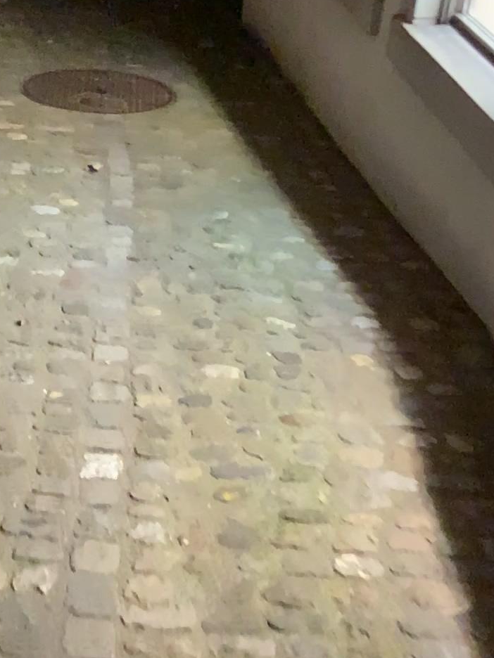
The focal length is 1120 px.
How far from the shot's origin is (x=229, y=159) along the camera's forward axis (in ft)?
14.2

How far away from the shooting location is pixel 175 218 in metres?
3.66

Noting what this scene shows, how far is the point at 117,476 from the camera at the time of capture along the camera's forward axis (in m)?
2.24

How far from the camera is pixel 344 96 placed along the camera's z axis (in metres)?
4.49

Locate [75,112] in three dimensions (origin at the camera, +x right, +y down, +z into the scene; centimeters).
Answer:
(-72, -91, 472)

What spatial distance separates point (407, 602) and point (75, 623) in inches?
22.6

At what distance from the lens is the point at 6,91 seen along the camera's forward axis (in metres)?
4.94

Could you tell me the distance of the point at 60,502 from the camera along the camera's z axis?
214cm

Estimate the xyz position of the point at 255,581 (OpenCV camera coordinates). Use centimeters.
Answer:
(1, 45, 196)

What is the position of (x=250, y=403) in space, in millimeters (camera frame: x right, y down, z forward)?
(6, 169, 2557)

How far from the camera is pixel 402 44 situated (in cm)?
376

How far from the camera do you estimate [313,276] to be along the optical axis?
3301 mm

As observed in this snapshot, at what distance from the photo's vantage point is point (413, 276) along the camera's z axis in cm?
337
